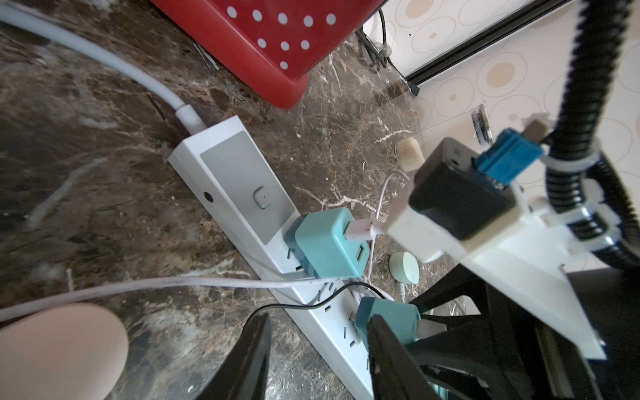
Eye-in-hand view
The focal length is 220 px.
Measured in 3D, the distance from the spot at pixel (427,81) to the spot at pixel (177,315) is 0.83 metres.
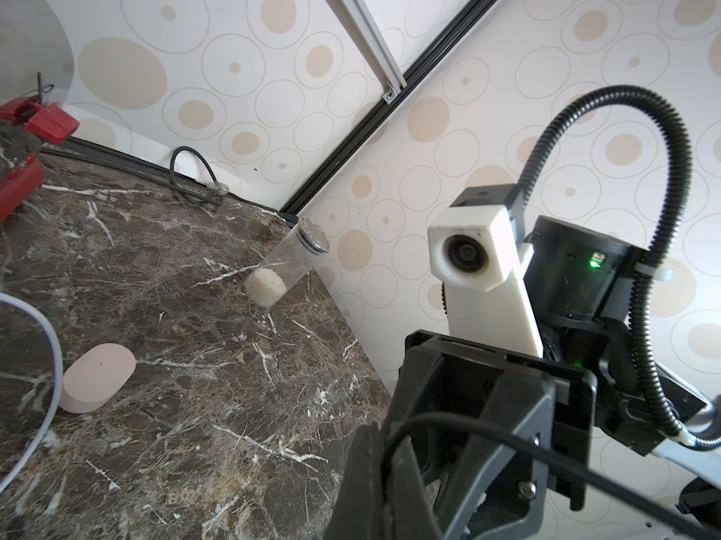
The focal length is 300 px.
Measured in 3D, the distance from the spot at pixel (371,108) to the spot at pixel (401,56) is 0.13 metres.
